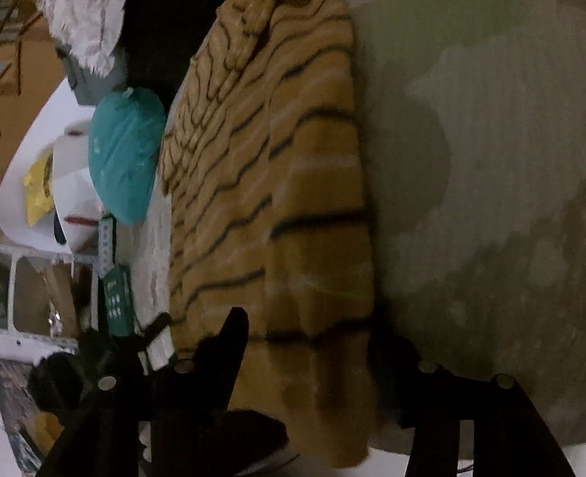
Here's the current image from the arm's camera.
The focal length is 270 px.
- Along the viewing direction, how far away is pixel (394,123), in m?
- 0.100 metres
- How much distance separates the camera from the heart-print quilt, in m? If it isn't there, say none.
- none
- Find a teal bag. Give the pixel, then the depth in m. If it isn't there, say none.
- (126,148), 0.558 metres
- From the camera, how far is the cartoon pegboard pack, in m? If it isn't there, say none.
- none
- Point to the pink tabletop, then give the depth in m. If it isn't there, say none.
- none
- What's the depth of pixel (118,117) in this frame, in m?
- 0.523 metres
